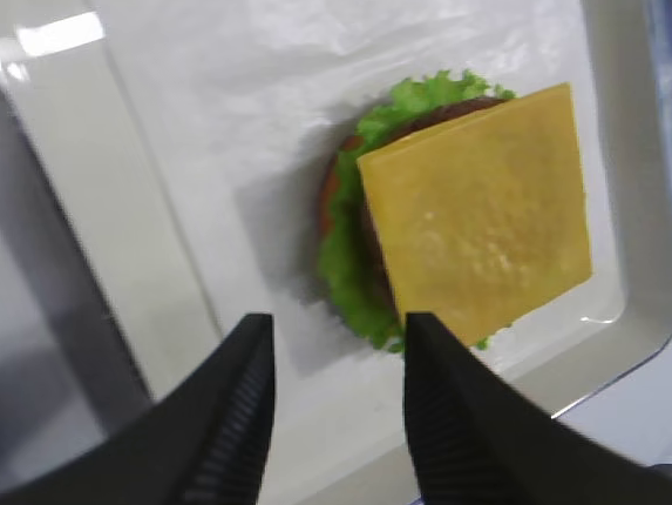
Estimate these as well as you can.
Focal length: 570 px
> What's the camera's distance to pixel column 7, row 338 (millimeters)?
197 mm
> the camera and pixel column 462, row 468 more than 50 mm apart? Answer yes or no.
yes
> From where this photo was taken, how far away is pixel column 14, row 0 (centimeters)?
16.8 cm
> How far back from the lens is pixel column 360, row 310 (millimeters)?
221 mm
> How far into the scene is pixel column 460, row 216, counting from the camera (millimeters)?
198 mm
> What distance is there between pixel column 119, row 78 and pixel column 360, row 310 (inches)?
4.7 in
